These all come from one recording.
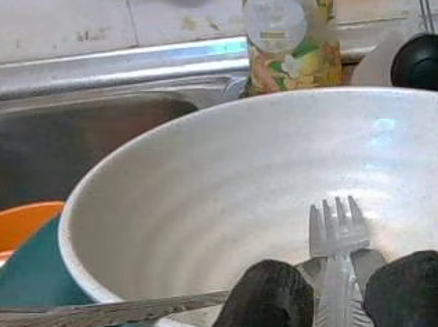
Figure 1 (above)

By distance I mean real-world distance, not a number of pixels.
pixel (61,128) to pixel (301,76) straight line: 26 cm
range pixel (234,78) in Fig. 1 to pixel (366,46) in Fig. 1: 13 cm
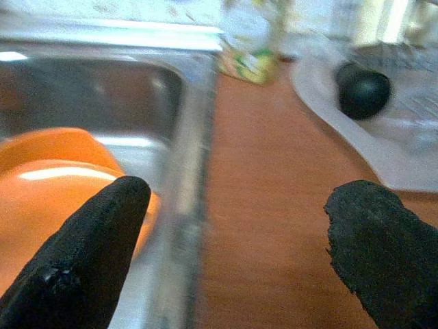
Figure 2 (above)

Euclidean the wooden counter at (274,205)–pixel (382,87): 14 cm
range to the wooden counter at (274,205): 20 cm
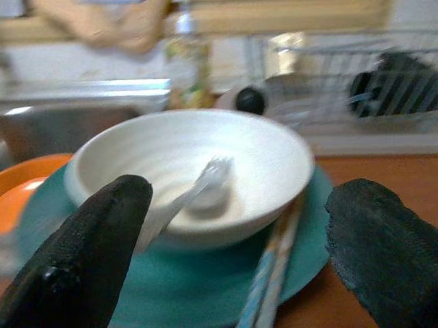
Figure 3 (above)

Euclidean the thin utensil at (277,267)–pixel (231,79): 49 cm
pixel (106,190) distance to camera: 8 cm
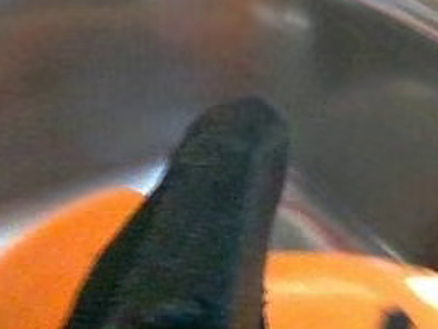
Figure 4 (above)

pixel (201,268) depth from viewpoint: 7 cm
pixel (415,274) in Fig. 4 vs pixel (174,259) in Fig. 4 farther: pixel (415,274) in Fig. 4
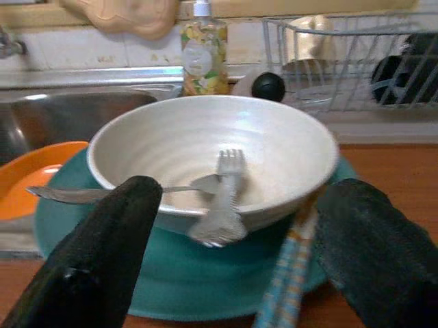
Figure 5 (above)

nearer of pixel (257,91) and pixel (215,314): pixel (215,314)
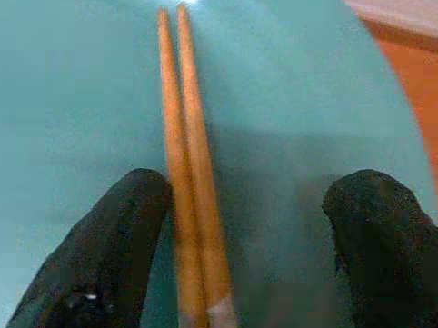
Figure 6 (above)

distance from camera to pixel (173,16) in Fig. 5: 55 cm
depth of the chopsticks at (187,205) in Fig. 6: 10 cm
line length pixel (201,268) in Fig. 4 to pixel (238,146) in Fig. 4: 2 cm
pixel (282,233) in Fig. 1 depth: 24 cm
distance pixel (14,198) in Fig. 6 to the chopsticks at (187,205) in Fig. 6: 5 cm
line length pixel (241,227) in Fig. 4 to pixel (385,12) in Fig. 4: 29 cm
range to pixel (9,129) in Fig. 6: 11 cm
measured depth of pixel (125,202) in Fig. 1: 21 cm
